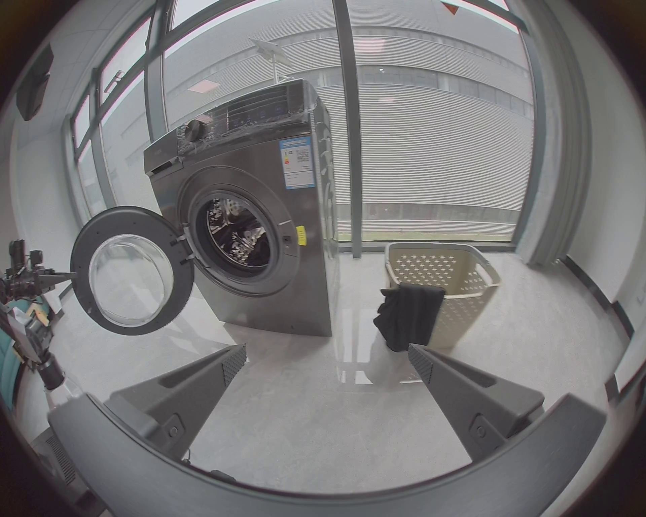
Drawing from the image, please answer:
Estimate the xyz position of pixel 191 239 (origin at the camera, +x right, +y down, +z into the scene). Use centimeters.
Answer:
(-47.2, -6.3, 52.7)

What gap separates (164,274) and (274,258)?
1.300 feet

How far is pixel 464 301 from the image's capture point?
0.434 metres

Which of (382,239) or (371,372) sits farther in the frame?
(382,239)

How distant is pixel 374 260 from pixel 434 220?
0.549m

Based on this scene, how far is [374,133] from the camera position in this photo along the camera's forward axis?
885 millimetres

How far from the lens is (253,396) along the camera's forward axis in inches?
19.66

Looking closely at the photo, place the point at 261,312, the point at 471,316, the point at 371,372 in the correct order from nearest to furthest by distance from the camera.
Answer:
the point at 471,316 → the point at 371,372 → the point at 261,312

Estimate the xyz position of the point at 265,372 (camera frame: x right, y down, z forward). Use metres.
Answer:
(-0.229, 0.447, 0.585)

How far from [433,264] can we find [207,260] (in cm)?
87.3

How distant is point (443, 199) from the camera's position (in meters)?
1.037

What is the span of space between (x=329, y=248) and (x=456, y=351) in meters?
0.662

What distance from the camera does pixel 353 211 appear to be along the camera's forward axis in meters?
1.029

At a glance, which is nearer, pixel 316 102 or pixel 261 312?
pixel 316 102

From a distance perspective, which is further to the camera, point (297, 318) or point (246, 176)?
point (297, 318)

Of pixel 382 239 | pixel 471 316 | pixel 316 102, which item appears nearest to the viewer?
pixel 316 102

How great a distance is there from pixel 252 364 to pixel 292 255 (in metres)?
0.502

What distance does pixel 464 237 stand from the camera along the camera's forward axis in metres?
1.156

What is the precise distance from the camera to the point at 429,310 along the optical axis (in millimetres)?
415

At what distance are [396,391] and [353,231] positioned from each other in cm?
88.2

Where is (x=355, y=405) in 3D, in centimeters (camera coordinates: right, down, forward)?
(10.1, 48.7, 46.4)

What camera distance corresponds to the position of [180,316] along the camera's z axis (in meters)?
0.829

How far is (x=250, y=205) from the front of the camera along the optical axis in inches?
16.78
